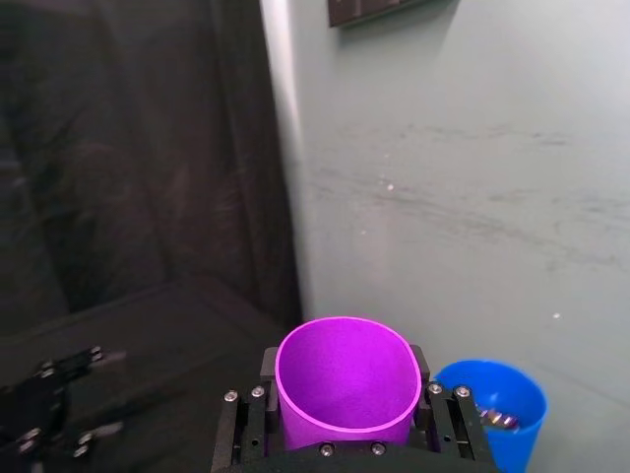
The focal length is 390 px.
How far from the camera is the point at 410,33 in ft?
1.993

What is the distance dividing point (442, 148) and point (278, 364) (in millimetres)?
554

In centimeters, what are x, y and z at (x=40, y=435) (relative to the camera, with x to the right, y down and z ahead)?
(-23.2, 16.8, 32.5)

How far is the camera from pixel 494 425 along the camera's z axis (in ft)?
0.821

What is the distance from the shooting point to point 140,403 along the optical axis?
50.1 cm

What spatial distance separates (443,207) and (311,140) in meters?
0.394

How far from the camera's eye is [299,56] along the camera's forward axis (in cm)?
86.1

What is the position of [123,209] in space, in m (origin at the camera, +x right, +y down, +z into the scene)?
(-0.386, -0.056, 0.780)

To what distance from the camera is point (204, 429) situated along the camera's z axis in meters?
0.451

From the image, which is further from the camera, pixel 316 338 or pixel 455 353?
pixel 455 353

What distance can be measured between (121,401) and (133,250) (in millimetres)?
382

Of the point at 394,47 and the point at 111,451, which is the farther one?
the point at 394,47

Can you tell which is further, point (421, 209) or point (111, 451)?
point (421, 209)

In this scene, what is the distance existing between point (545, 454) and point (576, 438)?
74 mm

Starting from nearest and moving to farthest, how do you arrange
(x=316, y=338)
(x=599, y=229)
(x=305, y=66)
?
(x=316, y=338) → (x=599, y=229) → (x=305, y=66)

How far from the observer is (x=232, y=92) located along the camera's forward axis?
81.2 cm

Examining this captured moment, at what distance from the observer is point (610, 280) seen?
46.6cm

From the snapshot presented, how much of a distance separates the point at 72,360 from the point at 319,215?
0.665 meters

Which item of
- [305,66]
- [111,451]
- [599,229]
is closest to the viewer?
[111,451]

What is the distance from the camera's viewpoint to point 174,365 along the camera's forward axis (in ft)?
1.876

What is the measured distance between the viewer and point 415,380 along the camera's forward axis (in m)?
0.140

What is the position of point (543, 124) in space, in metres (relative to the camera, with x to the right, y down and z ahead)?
(0.288, -0.141, 0.482)

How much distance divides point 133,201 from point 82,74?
0.801ft
